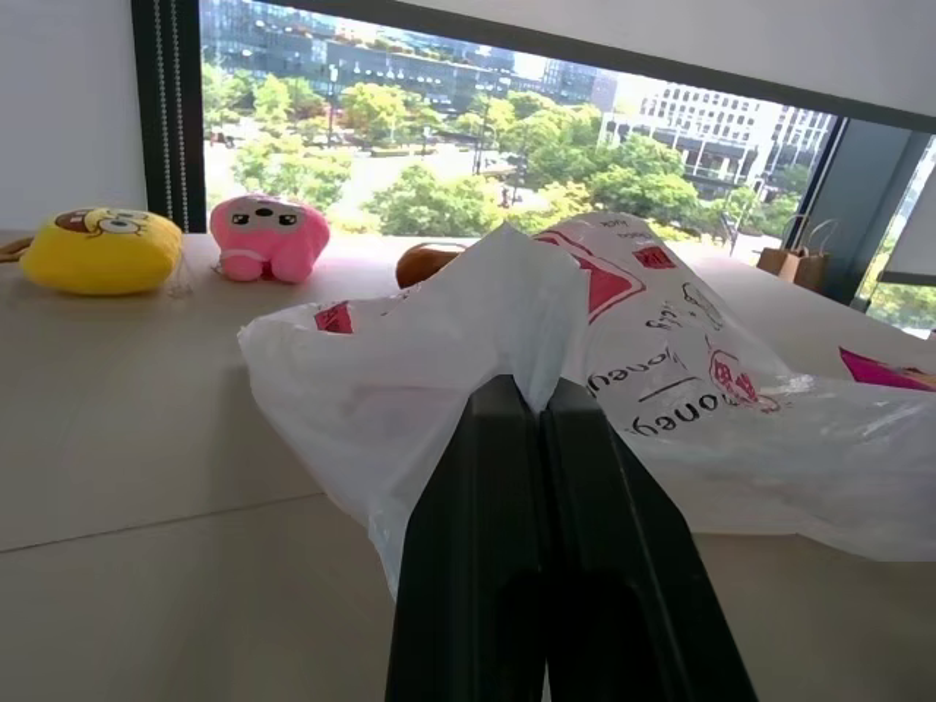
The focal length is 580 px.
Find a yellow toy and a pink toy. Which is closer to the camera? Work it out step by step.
Yellow toy: at (85, 252), depth ~ 40.7 cm
Pink toy: at (274, 234), depth ~ 48.1 cm
Compare the depths: 40.7 < 48.1
Closer to the camera: yellow toy
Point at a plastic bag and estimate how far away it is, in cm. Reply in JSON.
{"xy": [366, 383], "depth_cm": 13.5}
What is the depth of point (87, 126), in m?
0.597
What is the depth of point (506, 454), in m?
0.071
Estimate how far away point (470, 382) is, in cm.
11.2
